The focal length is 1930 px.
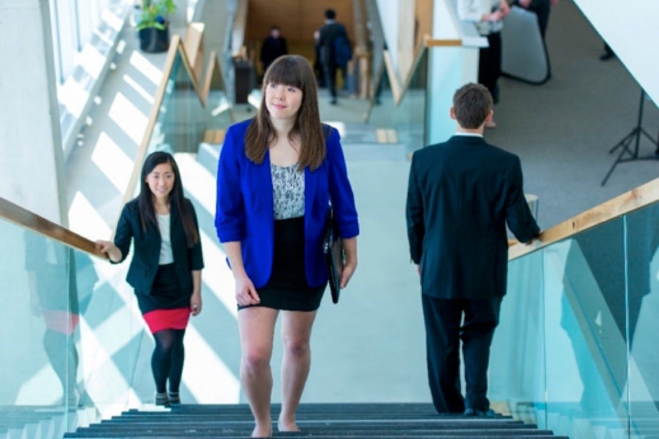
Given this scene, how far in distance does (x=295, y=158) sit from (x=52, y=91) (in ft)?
11.4

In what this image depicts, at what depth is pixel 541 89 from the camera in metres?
17.9

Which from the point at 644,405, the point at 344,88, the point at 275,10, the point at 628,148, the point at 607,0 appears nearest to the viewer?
the point at 644,405

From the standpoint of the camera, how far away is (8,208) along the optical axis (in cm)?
620

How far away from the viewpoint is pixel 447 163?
7.49 metres

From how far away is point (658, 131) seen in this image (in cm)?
1576

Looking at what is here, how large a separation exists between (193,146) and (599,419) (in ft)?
35.7

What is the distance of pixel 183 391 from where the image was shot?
10620mm

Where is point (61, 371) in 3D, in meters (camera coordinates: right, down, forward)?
(-1.07, 0.61, 7.69)

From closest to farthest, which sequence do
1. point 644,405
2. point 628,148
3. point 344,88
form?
point 644,405, point 628,148, point 344,88

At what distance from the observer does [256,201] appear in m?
6.31

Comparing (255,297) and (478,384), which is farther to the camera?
(478,384)

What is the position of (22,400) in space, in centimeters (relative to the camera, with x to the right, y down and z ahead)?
(-101, 60, 636)

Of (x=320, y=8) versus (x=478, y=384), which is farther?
(x=320, y=8)

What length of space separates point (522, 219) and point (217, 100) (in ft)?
46.1

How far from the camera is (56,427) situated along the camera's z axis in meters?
7.24

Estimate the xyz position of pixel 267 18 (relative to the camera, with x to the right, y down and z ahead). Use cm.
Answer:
(-126, -412, 3961)

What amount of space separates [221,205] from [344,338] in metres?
5.22

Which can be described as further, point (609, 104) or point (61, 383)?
point (609, 104)

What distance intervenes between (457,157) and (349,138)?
49.2ft

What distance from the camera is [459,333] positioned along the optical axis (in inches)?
319

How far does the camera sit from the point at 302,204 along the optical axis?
6.41 meters

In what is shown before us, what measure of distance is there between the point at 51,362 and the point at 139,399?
9.78 ft
